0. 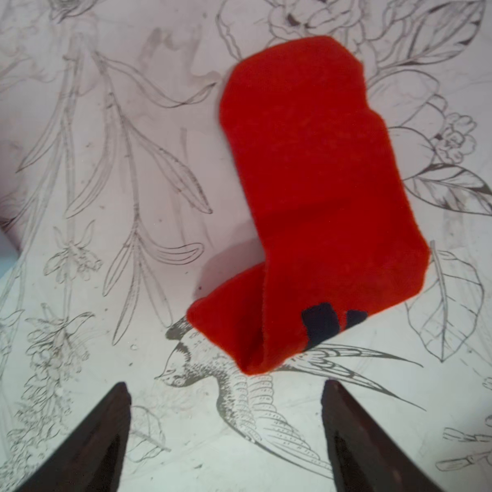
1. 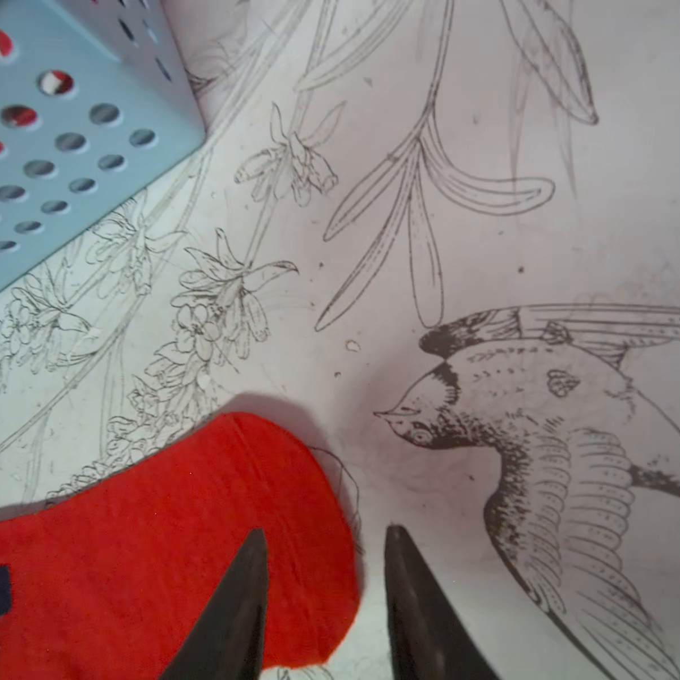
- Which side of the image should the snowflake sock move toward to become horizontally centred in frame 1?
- right
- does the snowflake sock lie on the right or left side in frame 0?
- right
